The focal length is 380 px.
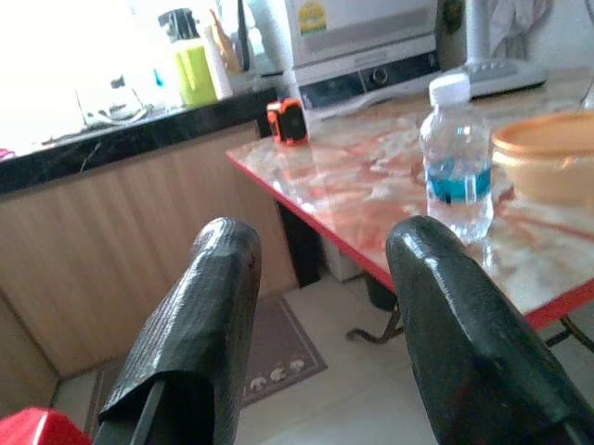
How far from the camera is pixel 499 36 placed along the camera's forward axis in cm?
111.8

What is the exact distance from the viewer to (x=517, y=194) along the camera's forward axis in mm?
381

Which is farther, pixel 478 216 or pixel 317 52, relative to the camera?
pixel 317 52

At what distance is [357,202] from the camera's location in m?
0.456

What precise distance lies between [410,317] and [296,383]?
1109 millimetres

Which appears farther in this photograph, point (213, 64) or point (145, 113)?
point (145, 113)

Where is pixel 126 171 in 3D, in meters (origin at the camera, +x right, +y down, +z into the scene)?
(-0.552, -0.159, 1.194)

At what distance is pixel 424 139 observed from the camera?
0.305 meters

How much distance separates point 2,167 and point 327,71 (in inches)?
39.55

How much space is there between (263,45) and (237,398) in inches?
58.20

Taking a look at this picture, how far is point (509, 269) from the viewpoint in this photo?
0.916ft

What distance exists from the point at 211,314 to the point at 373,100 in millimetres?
1281

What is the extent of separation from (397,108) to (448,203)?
2.330 feet

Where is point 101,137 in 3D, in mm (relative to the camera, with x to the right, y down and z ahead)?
(-602, -256, 1135)

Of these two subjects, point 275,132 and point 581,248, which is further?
point 275,132

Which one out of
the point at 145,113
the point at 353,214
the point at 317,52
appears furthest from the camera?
the point at 145,113

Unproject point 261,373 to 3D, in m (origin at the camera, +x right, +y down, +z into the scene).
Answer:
(-0.122, 0.468, 1.166)

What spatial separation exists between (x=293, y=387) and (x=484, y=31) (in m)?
1.062

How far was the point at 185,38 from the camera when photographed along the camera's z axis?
1.376 m

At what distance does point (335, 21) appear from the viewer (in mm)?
1151

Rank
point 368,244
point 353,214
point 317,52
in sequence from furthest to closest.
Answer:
point 317,52
point 353,214
point 368,244

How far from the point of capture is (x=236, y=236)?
0.093 metres

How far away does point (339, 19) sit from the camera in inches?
45.38
